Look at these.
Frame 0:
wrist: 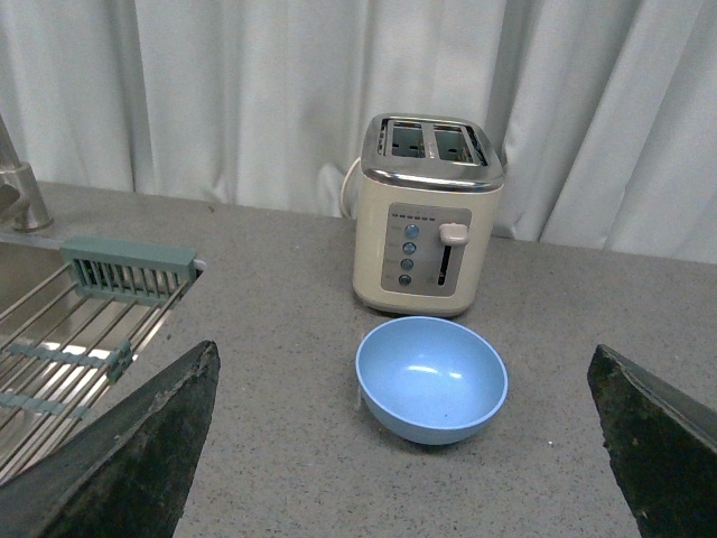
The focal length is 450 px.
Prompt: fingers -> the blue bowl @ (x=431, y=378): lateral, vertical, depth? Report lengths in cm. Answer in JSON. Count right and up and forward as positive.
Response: {"right_cm": 6.6, "up_cm": -25.3, "forward_cm": 26.4}

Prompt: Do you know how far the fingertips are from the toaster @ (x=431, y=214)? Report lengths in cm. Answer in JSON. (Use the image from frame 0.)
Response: {"answer_cm": 36.4}

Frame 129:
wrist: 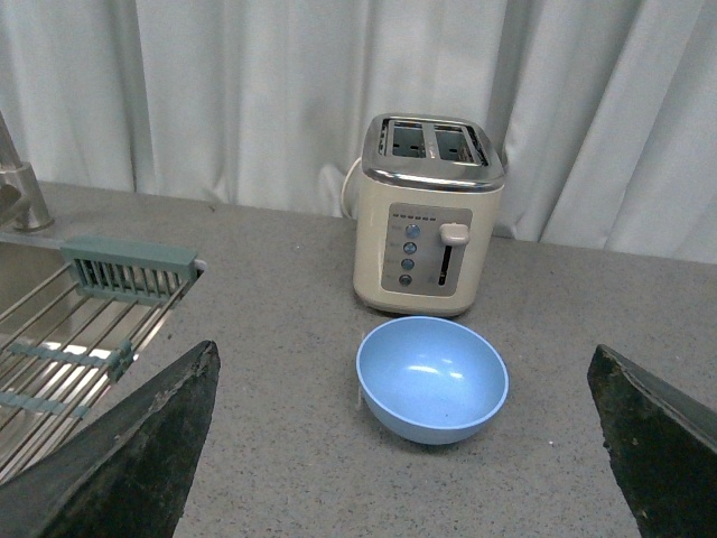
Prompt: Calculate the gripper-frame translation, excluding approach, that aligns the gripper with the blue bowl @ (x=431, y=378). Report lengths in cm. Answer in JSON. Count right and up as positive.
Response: {"right_cm": 6.6, "up_cm": -25.3}

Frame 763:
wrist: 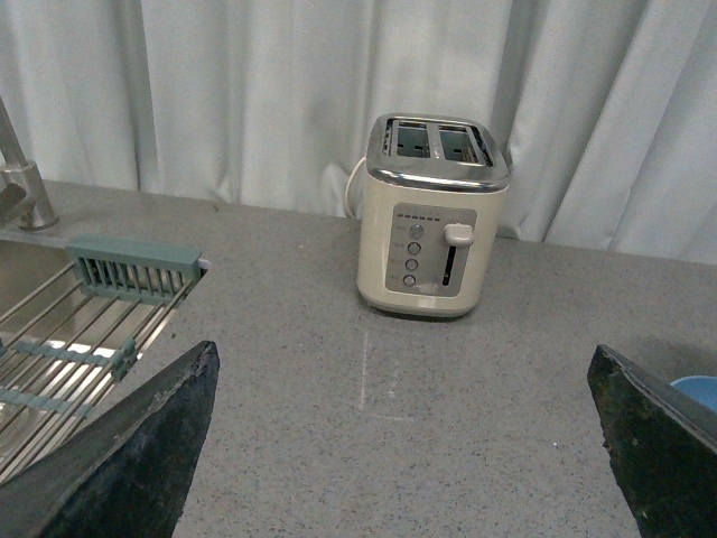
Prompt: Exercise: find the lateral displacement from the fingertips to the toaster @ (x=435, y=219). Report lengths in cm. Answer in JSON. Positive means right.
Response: {"right_cm": 6.9}

